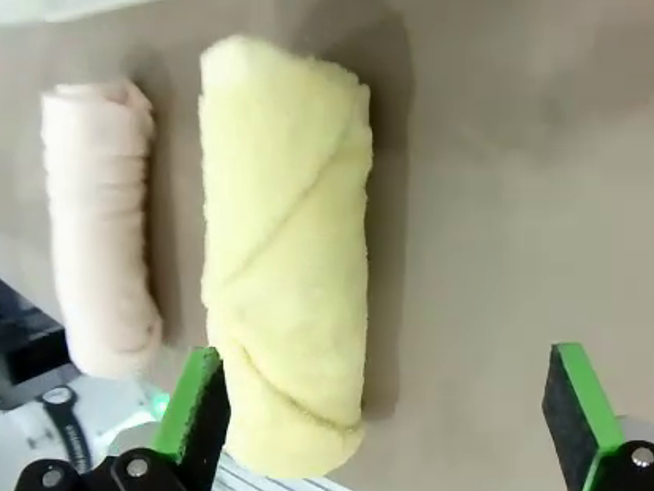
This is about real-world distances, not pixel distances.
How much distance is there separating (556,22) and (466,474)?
240mm

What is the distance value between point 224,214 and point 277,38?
0.114 metres

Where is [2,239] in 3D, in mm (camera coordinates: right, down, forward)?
(-424, -1, 670)

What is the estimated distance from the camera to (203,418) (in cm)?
11.8

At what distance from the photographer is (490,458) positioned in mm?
287

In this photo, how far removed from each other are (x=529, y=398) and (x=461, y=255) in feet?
0.259

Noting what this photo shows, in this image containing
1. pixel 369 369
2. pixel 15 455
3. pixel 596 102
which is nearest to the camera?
pixel 596 102

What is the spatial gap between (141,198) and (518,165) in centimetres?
26.3

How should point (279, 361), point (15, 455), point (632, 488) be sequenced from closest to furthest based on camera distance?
1. point (632, 488)
2. point (279, 361)
3. point (15, 455)

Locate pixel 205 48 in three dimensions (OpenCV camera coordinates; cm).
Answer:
(-8.0, -12.4, 34.7)

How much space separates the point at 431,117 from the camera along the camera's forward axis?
261mm

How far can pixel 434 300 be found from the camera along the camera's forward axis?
0.936 ft

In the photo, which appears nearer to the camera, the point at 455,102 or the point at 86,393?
the point at 455,102

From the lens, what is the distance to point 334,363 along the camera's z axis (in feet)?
0.910

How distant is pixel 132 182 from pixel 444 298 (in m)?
0.223

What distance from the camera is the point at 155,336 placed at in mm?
420

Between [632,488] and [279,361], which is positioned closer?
[632,488]

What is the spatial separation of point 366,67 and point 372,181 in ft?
0.189

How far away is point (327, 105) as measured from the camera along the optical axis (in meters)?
0.234

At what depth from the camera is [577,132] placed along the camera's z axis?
0.220 metres

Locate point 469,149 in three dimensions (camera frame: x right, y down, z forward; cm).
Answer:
(6.4, -4.3, 25.3)

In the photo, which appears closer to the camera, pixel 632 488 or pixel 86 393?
pixel 632 488

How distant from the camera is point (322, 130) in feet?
0.771
